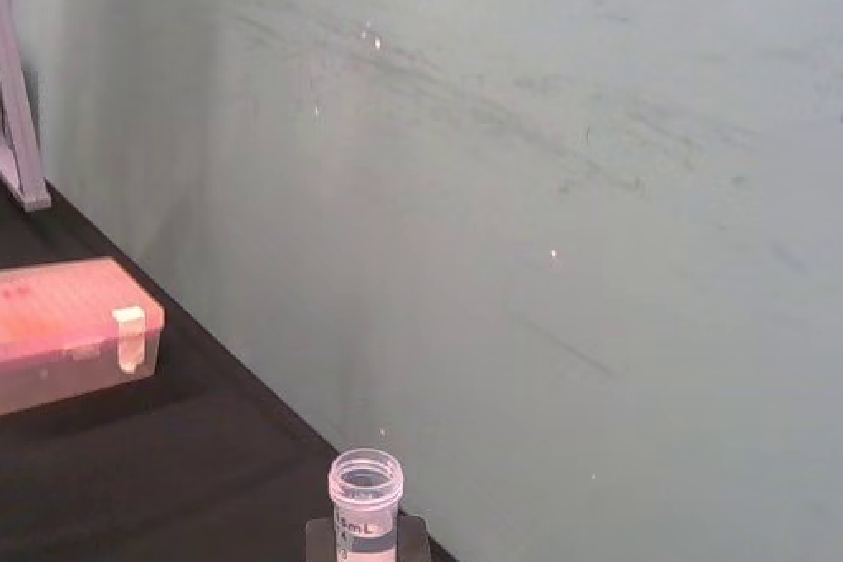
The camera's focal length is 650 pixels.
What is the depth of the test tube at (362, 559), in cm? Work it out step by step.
True size ~ 1.3 cm
Edges: (338, 559), (395, 559)
Size in pixels = 395 - 338 = 57 px
Depth = focal length * true size / size in pixels = 650 * 1.3 / 57 = 14.8 cm
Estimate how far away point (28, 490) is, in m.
0.357
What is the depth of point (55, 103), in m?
1.464
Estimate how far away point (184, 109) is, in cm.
109.9
